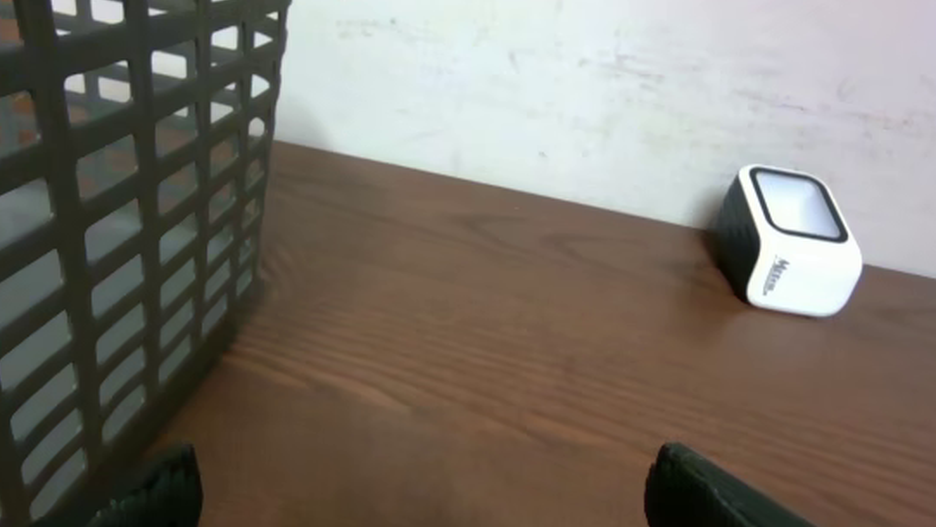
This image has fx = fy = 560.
The move that takes the tool tip to the grey basket at (99, 211), in its own frame, is 9.7 centimetres to the left, 1.5 centimetres up and 9.0 centimetres forward.
